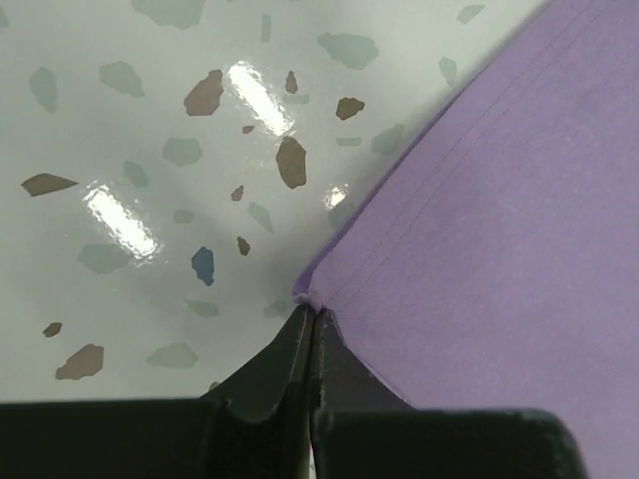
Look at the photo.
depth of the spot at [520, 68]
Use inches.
7.4 in from the camera.

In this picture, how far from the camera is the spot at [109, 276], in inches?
The depth is 6.8 in.

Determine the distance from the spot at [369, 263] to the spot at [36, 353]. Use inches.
Estimated: 5.5 in.

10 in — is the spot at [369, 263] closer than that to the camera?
yes

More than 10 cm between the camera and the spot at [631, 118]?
yes

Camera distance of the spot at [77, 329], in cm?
Maybe 17.3 cm.

